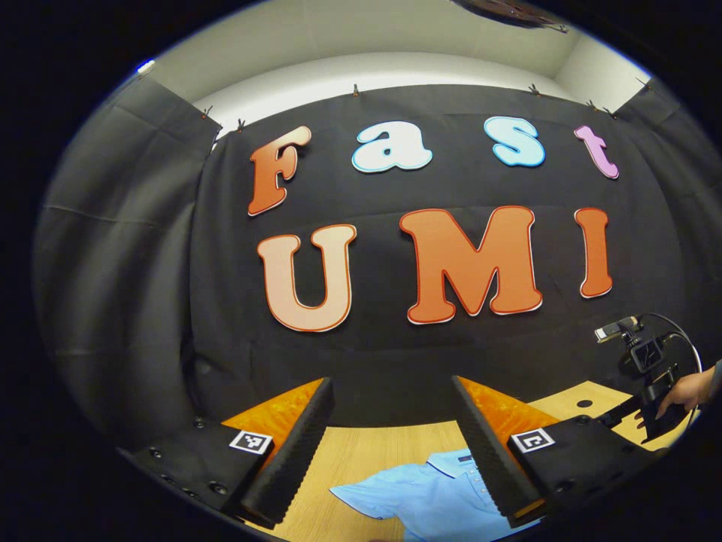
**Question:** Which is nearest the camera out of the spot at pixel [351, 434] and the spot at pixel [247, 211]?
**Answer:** spot at pixel [351, 434]

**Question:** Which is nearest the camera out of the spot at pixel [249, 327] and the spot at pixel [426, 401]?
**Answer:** spot at pixel [426, 401]

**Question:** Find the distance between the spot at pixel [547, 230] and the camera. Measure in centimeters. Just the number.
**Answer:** 52.7

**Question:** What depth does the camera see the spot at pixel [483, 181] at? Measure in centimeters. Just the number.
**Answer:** 58.1

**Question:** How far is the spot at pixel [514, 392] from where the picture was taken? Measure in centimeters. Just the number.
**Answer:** 53.6

